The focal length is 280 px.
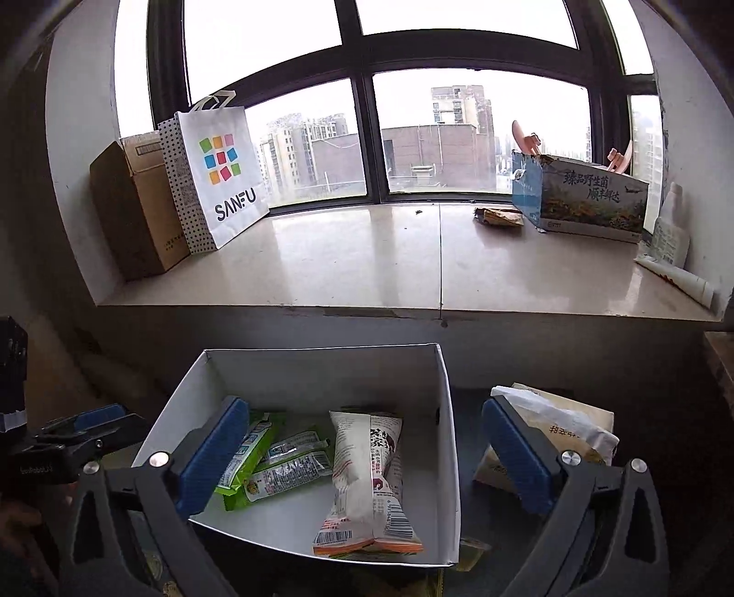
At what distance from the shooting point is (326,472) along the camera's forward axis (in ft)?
0.923

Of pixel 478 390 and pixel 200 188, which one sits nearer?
pixel 478 390

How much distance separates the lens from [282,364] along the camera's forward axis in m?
0.313

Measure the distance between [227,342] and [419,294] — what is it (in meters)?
0.317

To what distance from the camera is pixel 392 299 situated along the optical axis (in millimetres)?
338

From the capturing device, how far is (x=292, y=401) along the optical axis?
34.3 centimetres

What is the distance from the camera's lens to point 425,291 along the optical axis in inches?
13.49

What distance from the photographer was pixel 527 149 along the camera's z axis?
0.511 meters

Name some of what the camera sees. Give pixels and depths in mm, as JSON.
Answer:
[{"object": "white snack bag", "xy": [362, 478], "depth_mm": 226}, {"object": "white box", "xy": [452, 441], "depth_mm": 185}, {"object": "crumpled bag", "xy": [550, 422], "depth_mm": 204}, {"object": "green snack packets", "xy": [271, 464], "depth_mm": 287}]

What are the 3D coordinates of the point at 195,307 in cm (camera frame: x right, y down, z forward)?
(-27.6, -1.7, 41.2)

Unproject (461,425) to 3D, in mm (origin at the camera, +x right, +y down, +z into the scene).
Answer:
(125, 133, 320)

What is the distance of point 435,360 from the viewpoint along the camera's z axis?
27.7cm

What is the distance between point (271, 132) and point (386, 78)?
1.322 ft

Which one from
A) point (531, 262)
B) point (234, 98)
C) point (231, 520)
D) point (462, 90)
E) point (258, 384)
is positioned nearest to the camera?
point (231, 520)

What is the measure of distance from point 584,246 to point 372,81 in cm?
68.5

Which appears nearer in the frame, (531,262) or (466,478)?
(466,478)

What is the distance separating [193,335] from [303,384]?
0.279 metres

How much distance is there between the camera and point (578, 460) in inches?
2.45
